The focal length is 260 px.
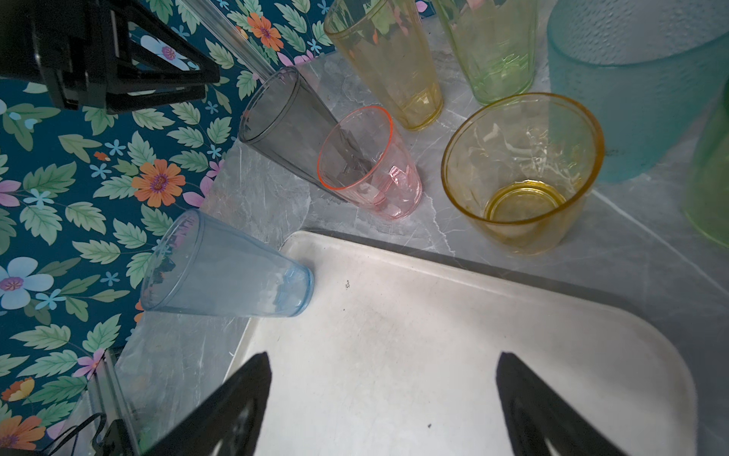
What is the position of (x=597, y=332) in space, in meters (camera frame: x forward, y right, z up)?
(0.165, 0.139, -0.069)

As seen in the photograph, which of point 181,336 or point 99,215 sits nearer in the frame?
point 181,336

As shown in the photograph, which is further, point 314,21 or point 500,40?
point 314,21

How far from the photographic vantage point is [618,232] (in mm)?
182

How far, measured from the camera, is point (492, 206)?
23.0 centimetres

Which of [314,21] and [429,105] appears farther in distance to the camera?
[314,21]

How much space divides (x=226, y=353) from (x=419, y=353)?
29.1cm

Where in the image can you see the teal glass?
[631, 99]

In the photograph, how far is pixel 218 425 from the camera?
0.066m

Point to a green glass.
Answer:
(710, 189)

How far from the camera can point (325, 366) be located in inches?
10.29

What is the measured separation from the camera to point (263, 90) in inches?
10.76

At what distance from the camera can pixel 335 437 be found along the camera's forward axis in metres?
0.229

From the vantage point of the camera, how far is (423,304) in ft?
0.764

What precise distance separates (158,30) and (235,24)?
0.569 m

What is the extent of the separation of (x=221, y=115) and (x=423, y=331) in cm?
74.1

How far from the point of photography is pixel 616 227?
184 millimetres

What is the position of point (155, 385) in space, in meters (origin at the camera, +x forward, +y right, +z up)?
(0.416, -0.367, -0.252)

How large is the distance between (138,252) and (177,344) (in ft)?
0.980
